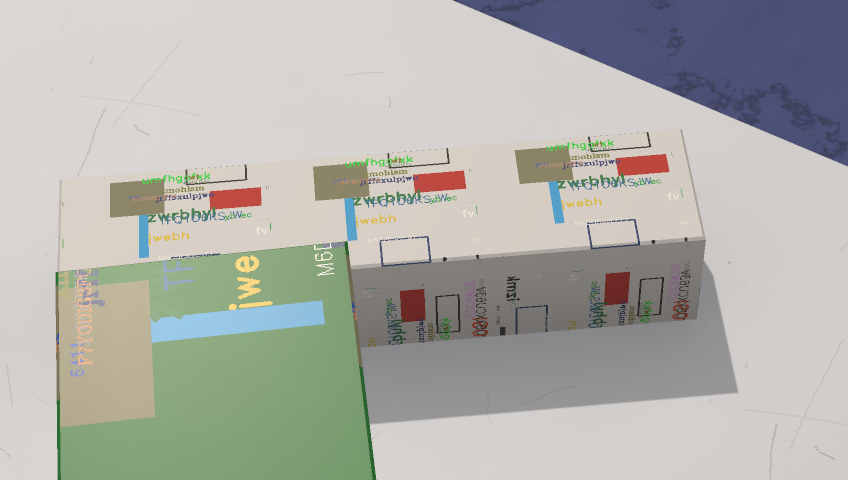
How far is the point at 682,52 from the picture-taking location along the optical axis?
2061mm

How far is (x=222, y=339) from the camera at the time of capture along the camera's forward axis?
48.7 centimetres

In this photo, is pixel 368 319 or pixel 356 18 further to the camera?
pixel 356 18

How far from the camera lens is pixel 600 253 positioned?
2.173 feet

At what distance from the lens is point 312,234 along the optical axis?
2.185 feet

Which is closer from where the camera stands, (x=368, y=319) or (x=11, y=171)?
(x=368, y=319)

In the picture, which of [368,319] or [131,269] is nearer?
[131,269]

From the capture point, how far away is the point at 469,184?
0.677 meters

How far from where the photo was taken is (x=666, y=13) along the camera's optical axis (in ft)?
6.872

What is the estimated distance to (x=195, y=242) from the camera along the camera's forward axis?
66.5cm

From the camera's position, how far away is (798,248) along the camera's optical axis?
71.0cm

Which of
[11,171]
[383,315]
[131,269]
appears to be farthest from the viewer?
[11,171]

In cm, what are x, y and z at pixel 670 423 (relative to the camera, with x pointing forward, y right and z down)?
(66.8, 7.5, 5.6)

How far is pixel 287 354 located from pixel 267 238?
0.604ft

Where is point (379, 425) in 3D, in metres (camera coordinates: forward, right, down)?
(0.670, -0.014, 0.056)

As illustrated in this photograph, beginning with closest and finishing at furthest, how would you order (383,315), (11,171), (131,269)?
(131,269) < (383,315) < (11,171)

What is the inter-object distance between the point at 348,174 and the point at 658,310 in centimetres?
10.5

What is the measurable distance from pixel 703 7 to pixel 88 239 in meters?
1.494

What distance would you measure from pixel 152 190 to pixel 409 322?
0.089 metres

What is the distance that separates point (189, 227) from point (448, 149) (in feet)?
0.276

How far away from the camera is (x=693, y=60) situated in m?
2.055

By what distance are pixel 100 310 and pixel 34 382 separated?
19.9cm

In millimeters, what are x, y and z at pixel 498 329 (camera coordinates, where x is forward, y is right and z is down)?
(687, 23, 28)
